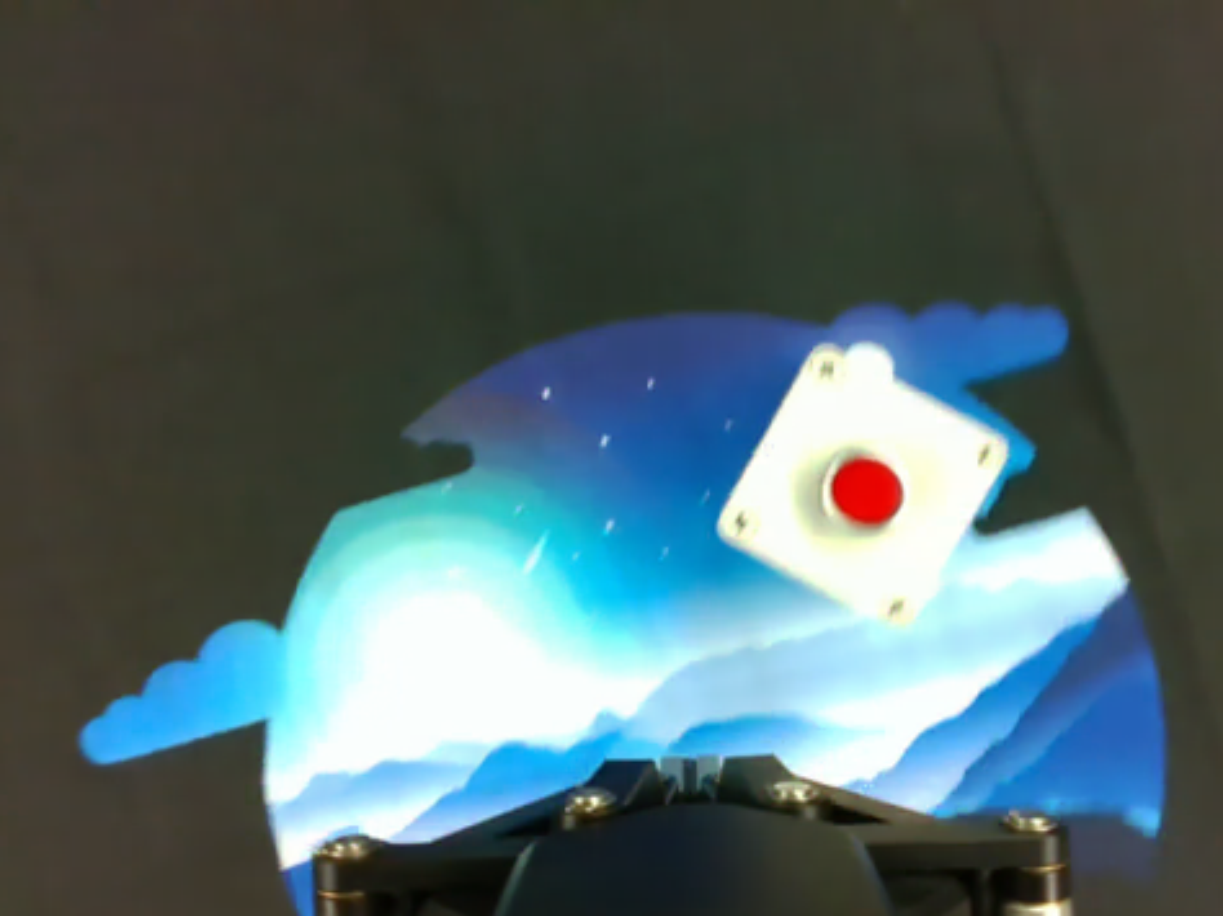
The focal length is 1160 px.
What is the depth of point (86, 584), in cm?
48.5
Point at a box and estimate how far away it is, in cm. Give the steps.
Location: (785, 507)
Endpoints: (770, 426), (962, 532)
Size in pixels = √((962 − 770)² + (532 − 426)²) = 219 px
Physical size ≈ 7.3 cm
Distance = focal length × physical size / size in pixels = 1160 × 7.3 / 219 = 38.7 cm
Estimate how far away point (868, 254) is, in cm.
46.5
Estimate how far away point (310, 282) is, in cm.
47.4
